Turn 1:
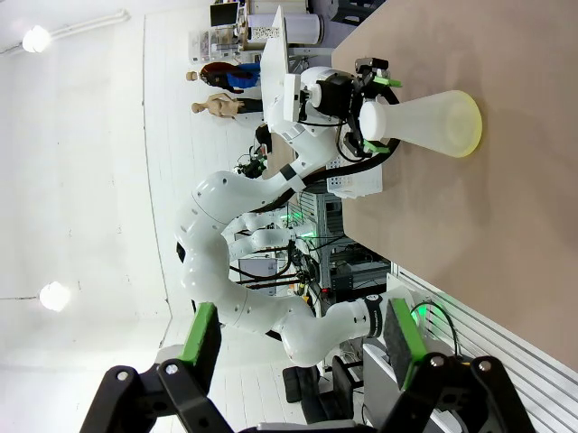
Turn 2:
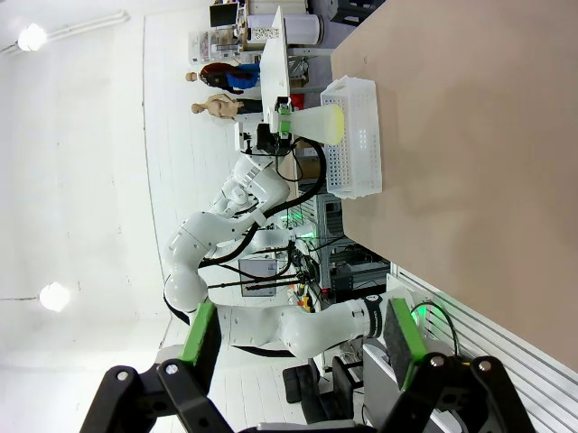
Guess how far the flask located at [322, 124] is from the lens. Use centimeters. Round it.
79 cm
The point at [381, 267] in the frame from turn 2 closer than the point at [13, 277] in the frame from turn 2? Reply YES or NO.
YES
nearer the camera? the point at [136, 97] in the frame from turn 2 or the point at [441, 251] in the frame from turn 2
The point at [441, 251] in the frame from turn 2
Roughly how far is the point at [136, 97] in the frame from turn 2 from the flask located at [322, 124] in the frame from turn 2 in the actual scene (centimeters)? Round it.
440 cm
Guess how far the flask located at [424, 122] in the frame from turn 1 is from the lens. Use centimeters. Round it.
38 cm
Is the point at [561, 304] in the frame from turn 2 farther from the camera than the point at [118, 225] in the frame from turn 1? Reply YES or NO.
NO
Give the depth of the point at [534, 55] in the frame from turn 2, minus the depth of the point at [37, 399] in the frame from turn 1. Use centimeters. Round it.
-240 cm
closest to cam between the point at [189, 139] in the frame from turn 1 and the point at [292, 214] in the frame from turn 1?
The point at [292, 214] in the frame from turn 1
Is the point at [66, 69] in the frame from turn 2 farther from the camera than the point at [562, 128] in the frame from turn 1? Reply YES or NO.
YES
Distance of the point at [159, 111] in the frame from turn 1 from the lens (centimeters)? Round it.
429 cm
